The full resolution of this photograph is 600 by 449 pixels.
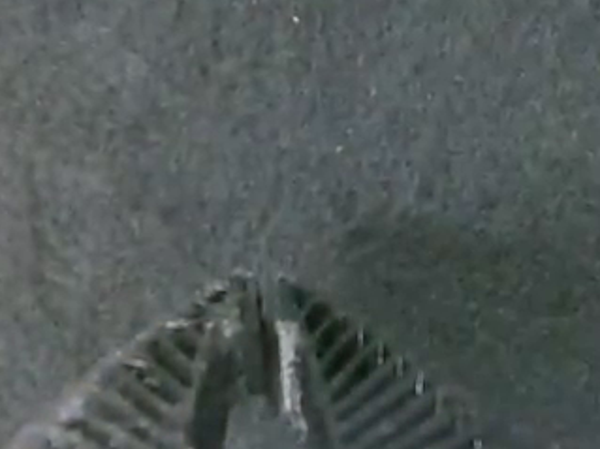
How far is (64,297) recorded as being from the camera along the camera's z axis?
0.15 metres

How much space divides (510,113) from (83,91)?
7.1 centimetres

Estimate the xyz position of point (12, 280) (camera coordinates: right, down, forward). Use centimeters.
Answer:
(-4.8, 0.9, 14.6)

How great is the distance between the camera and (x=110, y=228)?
0.14 meters

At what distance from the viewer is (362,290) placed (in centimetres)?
14.5

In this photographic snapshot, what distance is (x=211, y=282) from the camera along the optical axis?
14.5 centimetres

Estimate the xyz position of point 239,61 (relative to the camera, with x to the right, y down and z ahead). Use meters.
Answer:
(-0.010, -0.027, 0.140)

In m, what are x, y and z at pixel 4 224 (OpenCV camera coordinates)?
(-0.049, 0.000, 0.144)

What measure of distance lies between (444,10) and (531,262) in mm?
45

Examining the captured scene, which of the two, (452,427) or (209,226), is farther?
(209,226)

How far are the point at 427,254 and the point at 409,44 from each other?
0.116ft

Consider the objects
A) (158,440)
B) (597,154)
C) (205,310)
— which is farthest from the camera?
(597,154)

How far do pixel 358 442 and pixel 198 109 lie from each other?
0.07m

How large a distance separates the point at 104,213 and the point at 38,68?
26 millimetres

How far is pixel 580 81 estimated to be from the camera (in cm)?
14.0

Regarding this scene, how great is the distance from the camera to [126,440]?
9.6cm

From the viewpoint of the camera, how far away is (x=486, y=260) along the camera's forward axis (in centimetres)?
14.4

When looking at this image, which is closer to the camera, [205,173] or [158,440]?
[158,440]

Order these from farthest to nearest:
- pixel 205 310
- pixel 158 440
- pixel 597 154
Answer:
pixel 597 154 → pixel 205 310 → pixel 158 440

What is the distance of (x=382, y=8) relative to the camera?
13.9 cm

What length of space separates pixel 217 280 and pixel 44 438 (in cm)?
5.3

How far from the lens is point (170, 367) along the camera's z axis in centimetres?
10.8
